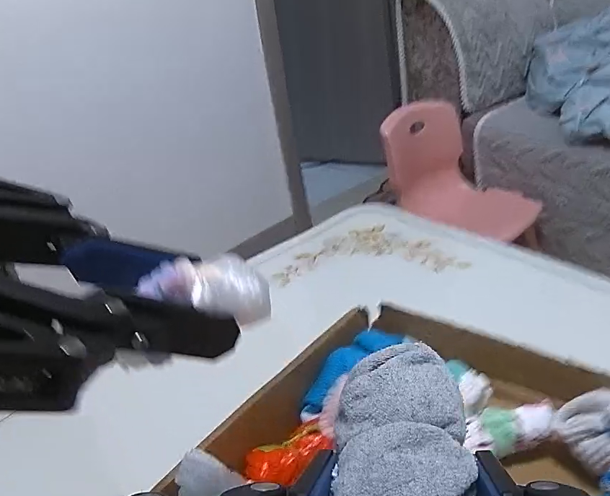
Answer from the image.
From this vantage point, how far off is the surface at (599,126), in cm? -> That's 101.4 cm.
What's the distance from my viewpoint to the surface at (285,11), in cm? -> Roughly 219.4 cm.
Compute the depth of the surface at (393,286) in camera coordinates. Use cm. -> Roughly 52.3 cm from the viewpoint.
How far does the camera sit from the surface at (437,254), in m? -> 0.561 m or so.
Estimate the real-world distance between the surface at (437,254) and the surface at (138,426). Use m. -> I'd say 0.346 m.
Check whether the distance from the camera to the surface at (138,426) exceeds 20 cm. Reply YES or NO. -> YES
